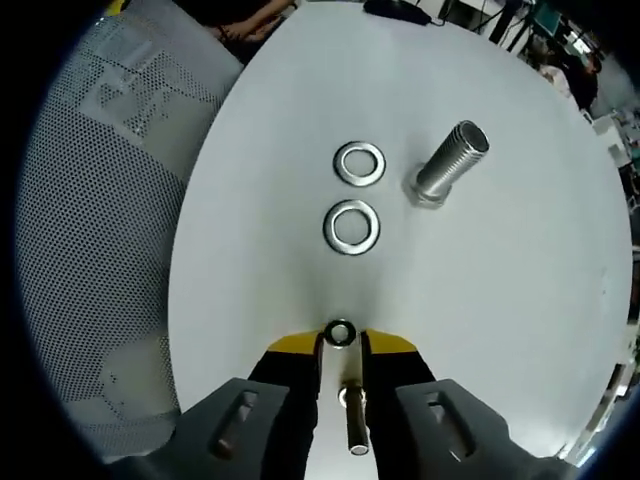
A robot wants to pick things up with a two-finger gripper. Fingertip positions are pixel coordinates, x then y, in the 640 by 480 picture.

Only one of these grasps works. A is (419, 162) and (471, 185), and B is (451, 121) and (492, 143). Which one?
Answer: A

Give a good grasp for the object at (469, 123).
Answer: [[411, 158], [479, 174]]

